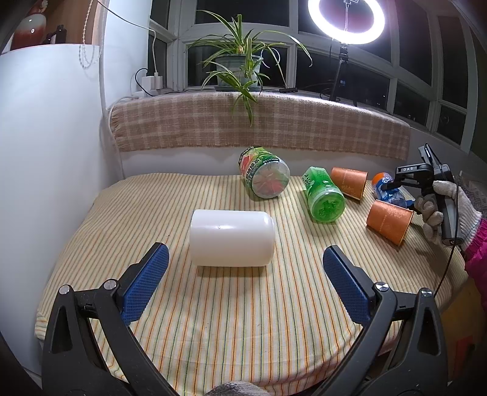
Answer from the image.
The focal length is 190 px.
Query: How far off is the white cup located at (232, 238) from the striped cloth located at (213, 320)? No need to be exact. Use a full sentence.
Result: The striped cloth located at (213, 320) and the white cup located at (232, 238) sit about 10 cm from each other.
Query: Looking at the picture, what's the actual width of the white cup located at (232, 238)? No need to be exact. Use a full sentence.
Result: A gripper closing on the white cup located at (232, 238) needs an opening of about 10 cm.
